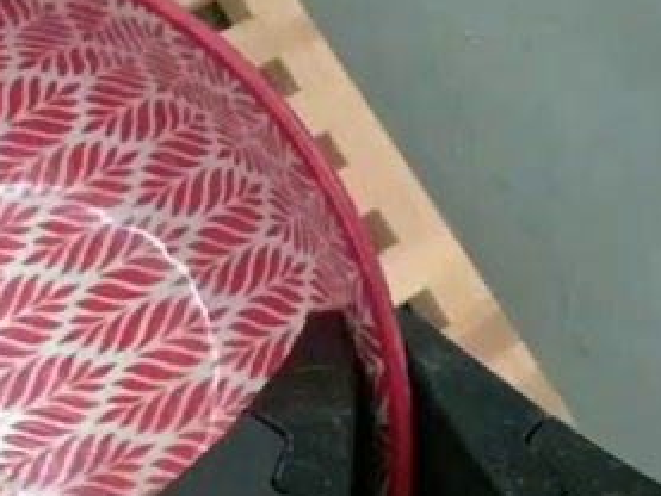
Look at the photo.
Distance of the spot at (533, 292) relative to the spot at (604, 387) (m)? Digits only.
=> 0.18
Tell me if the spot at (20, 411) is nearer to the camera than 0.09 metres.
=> No.
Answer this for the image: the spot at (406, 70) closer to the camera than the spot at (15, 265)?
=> No.
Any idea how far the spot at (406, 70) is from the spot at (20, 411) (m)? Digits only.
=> 1.21
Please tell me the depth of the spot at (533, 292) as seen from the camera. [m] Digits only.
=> 1.22
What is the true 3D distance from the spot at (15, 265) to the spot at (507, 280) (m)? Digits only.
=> 1.14
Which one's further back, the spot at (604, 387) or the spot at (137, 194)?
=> spot at (604, 387)
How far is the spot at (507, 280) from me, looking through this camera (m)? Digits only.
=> 1.22
